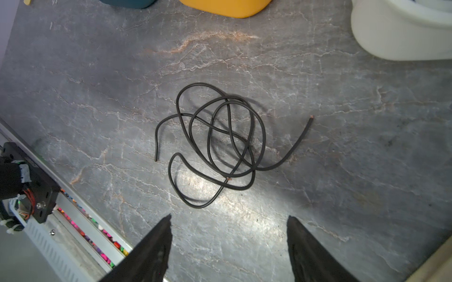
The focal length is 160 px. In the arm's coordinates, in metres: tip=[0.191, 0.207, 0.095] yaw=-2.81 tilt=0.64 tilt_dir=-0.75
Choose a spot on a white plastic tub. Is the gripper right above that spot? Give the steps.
White plastic tub: at (402, 30)
Where the gripper would land: (252, 191)
Gap right in the picture ≈ 0.109 m
Gap up in the picture ≈ 0.114 m
Picture right, in the arm's axes = (cos(yaw), sin(yaw)) = (cos(-2.81), sin(-2.81)) = (-0.946, -0.326)
Picture up, in the arm's axes = (-sin(yaw), cos(yaw)) = (0.326, -0.946)
Move = gap right × picture right + gap up × picture up = 0.109 × (-0.946, -0.326) + 0.114 × (0.326, -0.946) = (-0.066, -0.143) m
Target = tip + move = (0.191, 0.207) + (-0.066, -0.143) = (0.125, 0.064) m
Distance to move = √((-0.066)² + (-0.143)²) = 0.157 m
Lined up (within 0.02 m)? 0.157 ≥ 0.02, so no
